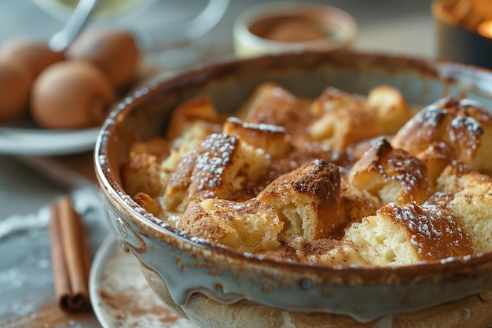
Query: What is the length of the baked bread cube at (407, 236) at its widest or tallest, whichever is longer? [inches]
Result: Somewhere around 1.9 in.
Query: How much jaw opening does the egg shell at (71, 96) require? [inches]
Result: Roughly 1.7 in.
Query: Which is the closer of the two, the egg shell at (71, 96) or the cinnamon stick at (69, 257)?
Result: The cinnamon stick is closer.
